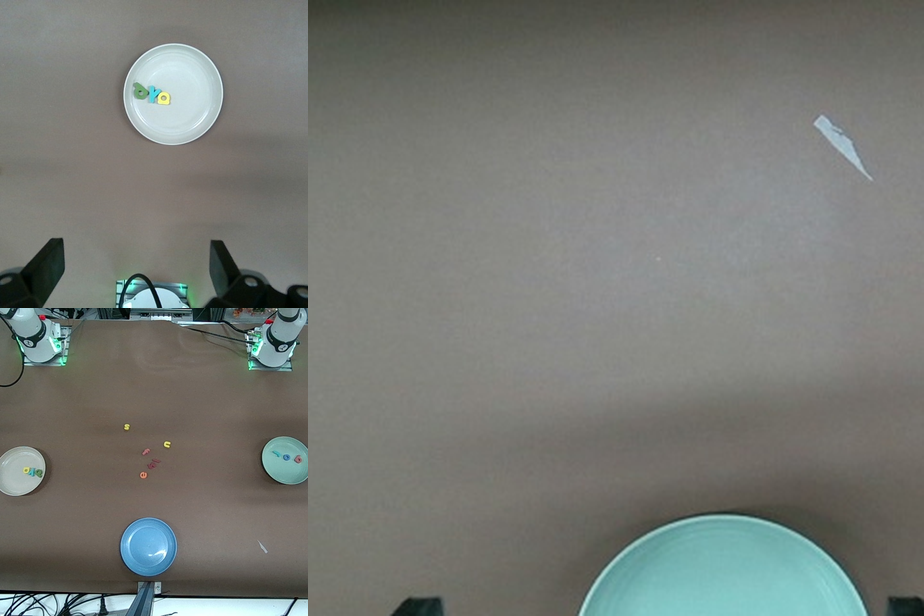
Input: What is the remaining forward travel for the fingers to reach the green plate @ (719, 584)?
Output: 32.9 cm
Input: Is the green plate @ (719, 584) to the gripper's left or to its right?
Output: right
